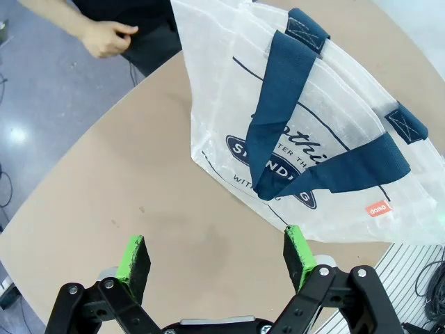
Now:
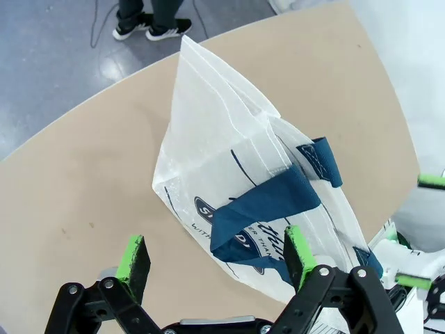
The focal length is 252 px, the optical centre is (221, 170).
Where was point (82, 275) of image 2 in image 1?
hidden
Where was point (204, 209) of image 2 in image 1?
[236, 146]
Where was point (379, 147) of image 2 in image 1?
[408, 84]
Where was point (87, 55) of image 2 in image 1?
[122, 97]
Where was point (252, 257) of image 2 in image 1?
[296, 182]
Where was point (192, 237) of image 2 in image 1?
[241, 201]
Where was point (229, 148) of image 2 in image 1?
[230, 56]
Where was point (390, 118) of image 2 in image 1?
[408, 57]
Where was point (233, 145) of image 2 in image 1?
[231, 50]
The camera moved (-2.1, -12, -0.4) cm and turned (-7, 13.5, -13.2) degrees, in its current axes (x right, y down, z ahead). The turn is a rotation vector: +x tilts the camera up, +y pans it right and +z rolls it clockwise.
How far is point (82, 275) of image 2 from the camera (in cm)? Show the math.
Match in image 1: hidden, so can't triangulate
Estimated depth ≈ 38.3 cm
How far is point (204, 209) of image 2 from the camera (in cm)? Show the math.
Match in image 1: (236, 146)
Lens distortion: small
With the camera's turn undone = (236, 146) rotated by (7, -13.5, 13.2) degrees = (185, 111)
Parallax in y = 111 − 209 = -98 px
Pixels from centre = 111 − 170 = -59 px
Depth = (focal length × move down − pixels from centre × move ahead) ÷ parallax = (252 × (-12) − (-59) × (-0.4)) ÷ (-98) = (-3024 − 23.6) ÷ (-98) = -3047.6 ÷ (-98) = 31.1 cm
